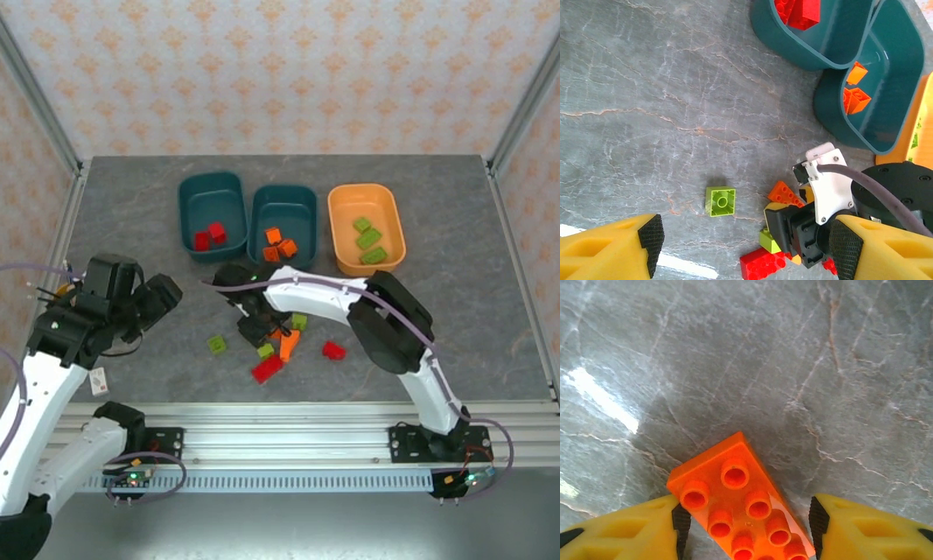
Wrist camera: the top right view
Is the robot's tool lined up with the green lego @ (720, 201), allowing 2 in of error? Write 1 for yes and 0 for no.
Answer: 0
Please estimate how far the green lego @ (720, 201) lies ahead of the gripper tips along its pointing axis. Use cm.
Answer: 15.4
